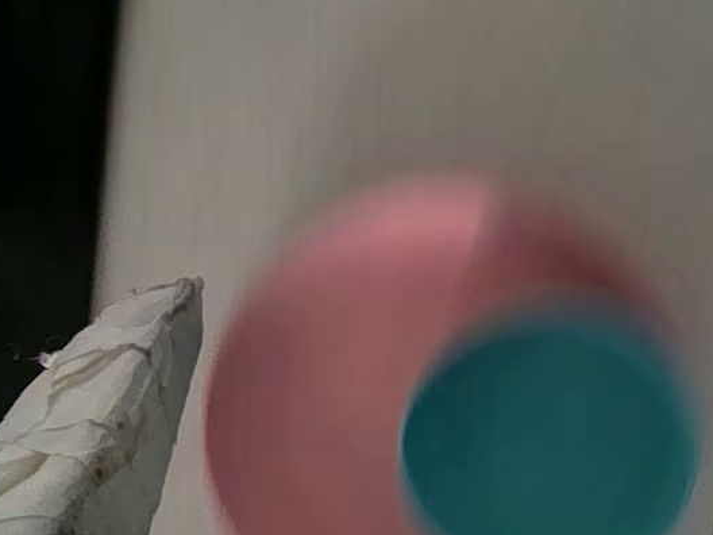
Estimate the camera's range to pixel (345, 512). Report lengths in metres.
0.366 metres.
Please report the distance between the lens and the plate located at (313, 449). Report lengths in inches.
14.5 inches.
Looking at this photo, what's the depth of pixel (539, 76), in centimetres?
35.9 centimetres.
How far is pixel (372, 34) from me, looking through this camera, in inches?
14.4 inches.
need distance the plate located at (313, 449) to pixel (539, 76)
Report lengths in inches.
7.1 inches.
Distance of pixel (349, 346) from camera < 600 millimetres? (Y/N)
Y.
